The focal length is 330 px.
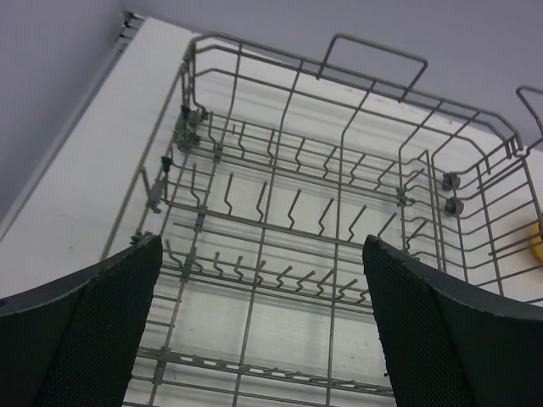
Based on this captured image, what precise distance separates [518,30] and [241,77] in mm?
466

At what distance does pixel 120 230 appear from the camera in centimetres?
45.7

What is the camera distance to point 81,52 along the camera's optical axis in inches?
21.64

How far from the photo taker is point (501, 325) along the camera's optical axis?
6.1 cm

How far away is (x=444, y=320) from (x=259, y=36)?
0.670 metres

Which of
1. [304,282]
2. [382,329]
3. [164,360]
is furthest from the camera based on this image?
[304,282]

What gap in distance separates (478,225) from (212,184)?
0.477 m

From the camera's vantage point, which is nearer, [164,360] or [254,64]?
[164,360]

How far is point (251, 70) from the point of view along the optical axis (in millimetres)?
637

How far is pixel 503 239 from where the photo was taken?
595mm

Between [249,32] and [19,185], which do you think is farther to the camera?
[249,32]

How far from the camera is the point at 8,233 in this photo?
0.433m

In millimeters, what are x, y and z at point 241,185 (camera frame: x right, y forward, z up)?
(-56, 519, 33)

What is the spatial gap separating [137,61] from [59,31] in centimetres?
12.8

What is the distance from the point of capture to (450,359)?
0.249 feet

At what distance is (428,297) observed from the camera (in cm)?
8.6

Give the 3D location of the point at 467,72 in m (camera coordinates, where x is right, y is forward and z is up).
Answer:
(0.362, 0.623, 0.255)

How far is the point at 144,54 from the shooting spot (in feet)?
1.982

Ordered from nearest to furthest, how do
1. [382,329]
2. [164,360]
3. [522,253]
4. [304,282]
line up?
[382,329] → [164,360] → [304,282] → [522,253]

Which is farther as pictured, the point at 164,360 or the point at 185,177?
the point at 185,177

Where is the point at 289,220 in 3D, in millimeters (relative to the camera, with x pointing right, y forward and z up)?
(20, 509, -23)

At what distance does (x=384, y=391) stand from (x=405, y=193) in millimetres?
322

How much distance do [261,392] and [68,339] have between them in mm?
382
